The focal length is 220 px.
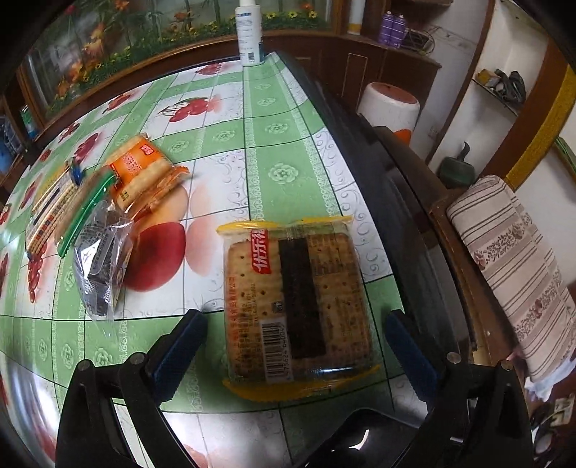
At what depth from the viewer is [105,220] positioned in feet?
0.353

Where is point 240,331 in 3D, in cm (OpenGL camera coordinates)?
(-2.4, -3.7, -9.2)

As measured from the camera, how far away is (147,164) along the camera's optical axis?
5.66 inches

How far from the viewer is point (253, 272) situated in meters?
0.104

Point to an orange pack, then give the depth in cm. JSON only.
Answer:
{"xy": [140, 169], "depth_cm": 14.2}

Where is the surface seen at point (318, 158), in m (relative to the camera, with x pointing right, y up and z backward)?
(0.019, 0.069, -0.163)

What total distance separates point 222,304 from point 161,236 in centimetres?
6.9

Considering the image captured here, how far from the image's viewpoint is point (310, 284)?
10.1cm

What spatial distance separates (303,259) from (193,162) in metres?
0.138

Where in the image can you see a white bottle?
(248, 32)

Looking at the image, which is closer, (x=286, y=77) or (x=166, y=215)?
(x=166, y=215)

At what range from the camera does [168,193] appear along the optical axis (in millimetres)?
153

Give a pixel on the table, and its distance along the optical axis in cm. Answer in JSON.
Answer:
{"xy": [273, 119], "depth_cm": 19.9}

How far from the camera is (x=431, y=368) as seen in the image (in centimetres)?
5.8

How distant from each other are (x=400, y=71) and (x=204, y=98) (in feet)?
3.697

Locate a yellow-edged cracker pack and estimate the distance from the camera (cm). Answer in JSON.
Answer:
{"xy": [295, 302], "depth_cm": 9.7}

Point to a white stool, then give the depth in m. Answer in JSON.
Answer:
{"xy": [389, 104], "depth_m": 0.718}

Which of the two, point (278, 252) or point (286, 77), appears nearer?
point (278, 252)

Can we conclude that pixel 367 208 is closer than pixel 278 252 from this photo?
No

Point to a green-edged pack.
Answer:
(86, 212)

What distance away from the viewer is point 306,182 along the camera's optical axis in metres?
0.155

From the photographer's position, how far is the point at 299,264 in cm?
10.6

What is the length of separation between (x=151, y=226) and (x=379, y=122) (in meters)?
0.992
